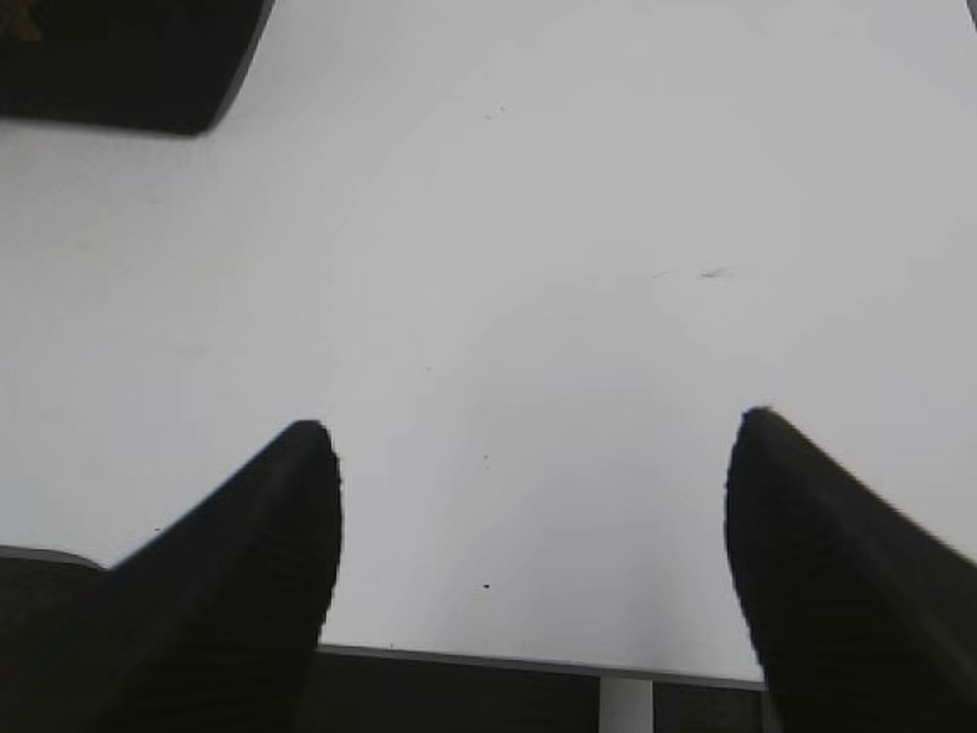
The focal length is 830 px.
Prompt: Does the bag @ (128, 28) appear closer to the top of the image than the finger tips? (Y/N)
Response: Y.

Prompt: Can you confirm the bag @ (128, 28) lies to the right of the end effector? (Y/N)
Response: N.

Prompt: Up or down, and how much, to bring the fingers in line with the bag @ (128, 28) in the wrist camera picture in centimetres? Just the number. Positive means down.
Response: -2.9

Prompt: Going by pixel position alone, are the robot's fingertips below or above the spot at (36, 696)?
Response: Above.

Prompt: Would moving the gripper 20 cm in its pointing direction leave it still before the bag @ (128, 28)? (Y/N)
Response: Y.

